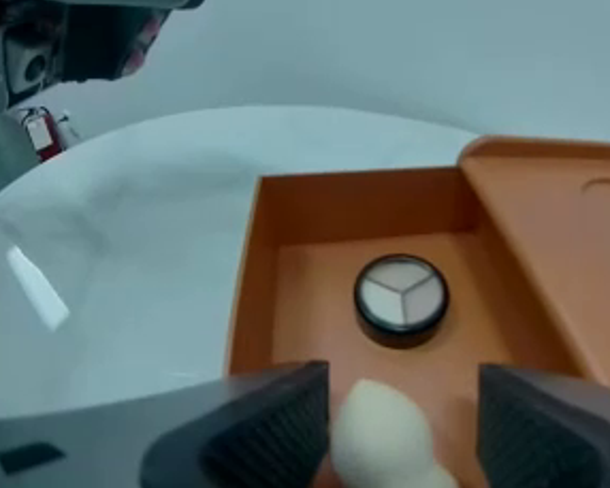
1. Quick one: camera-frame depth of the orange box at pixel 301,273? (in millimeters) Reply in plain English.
In camera coordinates, the orange box at pixel 301,273 has a depth of 199 mm.
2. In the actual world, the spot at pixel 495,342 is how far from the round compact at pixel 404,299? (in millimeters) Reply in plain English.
Measured in 3D, the distance from the spot at pixel 495,342 to the round compact at pixel 404,299 is 55 mm.
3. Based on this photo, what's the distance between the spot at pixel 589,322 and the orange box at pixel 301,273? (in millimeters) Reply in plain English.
Taking depth into account, the spot at pixel 589,322 and the orange box at pixel 301,273 are 153 mm apart.
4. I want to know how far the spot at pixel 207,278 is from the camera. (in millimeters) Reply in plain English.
The range from the camera to the spot at pixel 207,278 is 206 mm.
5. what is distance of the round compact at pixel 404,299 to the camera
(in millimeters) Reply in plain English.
The round compact at pixel 404,299 sits 157 mm from the camera.
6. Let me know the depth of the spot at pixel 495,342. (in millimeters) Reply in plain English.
From where the picture was taken, the spot at pixel 495,342 is about 147 mm away.
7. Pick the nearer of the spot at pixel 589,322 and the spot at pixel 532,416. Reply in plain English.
The nearer to the camera, of the spot at pixel 589,322 and the spot at pixel 532,416, is the spot at pixel 532,416.
